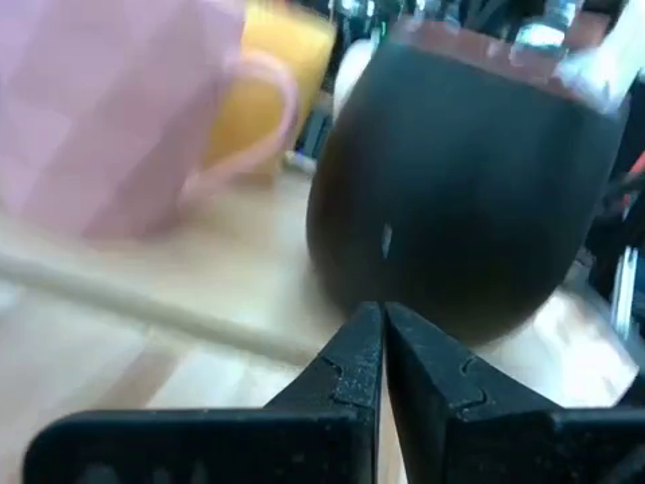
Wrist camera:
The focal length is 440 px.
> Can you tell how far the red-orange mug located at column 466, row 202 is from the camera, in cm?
approx. 15.1 cm
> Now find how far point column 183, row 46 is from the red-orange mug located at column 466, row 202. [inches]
approx. 4.7 in
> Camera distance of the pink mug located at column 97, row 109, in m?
approx. 0.166 m
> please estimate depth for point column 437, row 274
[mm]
approx. 164 mm
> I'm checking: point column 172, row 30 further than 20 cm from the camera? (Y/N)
N
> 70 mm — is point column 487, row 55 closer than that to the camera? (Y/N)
N
